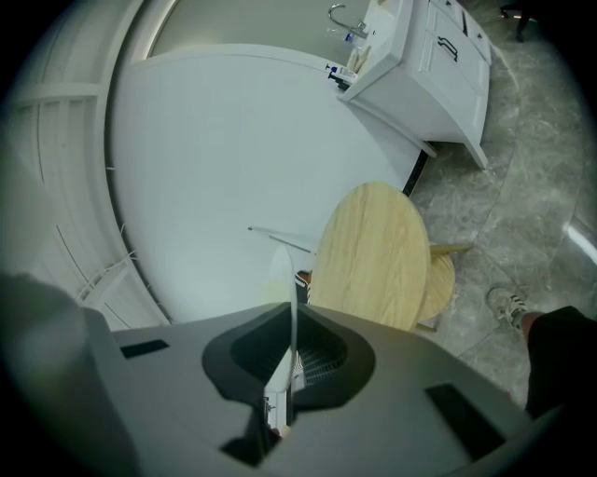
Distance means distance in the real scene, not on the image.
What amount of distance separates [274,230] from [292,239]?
161mm

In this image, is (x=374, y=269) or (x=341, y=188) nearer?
(x=374, y=269)

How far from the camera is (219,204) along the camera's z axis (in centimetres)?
94.5

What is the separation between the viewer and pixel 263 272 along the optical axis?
1.307 m

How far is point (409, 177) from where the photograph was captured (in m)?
0.872

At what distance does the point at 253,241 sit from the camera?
1.122 metres

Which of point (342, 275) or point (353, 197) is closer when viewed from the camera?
point (342, 275)

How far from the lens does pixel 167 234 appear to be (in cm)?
105.4

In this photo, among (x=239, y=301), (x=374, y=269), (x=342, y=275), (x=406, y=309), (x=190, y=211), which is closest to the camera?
(x=406, y=309)

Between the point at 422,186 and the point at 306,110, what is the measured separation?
98.7 cm

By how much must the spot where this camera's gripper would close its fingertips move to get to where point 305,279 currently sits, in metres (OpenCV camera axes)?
(0.078, 0.345, 1.166)

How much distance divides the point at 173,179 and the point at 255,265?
39.01 inches

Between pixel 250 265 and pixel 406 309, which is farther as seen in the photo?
pixel 250 265

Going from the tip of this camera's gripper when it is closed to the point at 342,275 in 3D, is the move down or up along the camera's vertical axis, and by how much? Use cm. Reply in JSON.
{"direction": "down", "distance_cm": 7.4}

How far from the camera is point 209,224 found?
3.359ft

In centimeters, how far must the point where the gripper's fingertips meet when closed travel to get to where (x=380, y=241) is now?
28.7

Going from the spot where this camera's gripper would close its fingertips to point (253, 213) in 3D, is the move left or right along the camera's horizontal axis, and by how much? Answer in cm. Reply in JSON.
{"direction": "left", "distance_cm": 31.9}

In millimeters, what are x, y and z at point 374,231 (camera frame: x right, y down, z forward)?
(197, -12, 334)

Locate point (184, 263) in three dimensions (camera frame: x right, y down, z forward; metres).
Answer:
(-1.206, 0.287, 1.245)

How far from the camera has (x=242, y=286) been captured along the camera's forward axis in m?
1.418

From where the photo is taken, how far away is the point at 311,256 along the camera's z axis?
1.233 metres

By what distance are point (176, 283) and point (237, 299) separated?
851 mm

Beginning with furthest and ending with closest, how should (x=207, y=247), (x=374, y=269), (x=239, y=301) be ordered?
(x=239, y=301)
(x=207, y=247)
(x=374, y=269)

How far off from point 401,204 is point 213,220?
116.4 centimetres

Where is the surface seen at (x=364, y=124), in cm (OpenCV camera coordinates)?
(41.6, -70.2, 69.5)

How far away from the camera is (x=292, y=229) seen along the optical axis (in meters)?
1.072

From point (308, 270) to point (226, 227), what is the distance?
2.720ft
